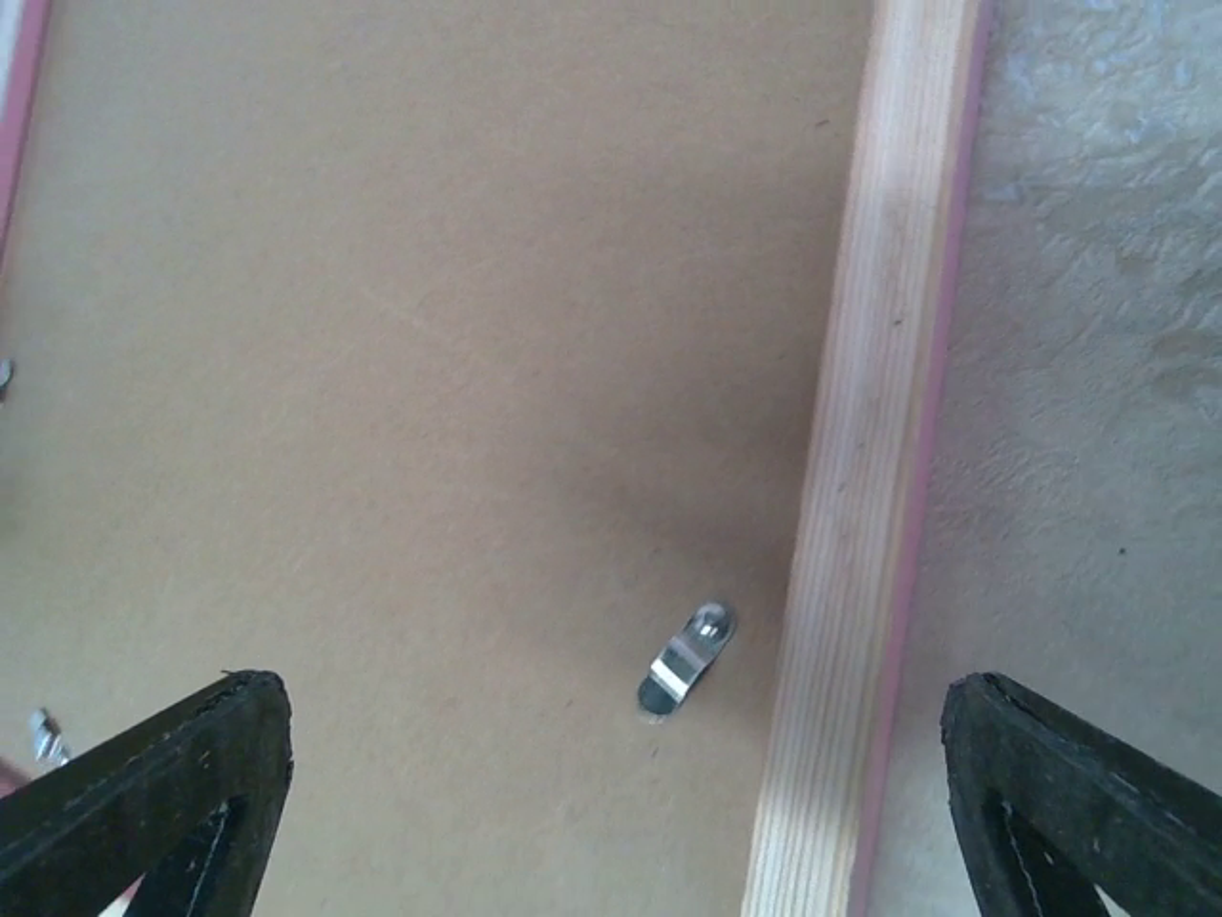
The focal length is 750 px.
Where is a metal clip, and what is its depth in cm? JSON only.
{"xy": [684, 660], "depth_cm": 13.4}
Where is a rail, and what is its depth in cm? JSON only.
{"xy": [869, 478], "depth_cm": 12.2}
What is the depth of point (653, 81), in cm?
15.3
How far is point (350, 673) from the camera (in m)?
0.174
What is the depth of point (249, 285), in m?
0.210
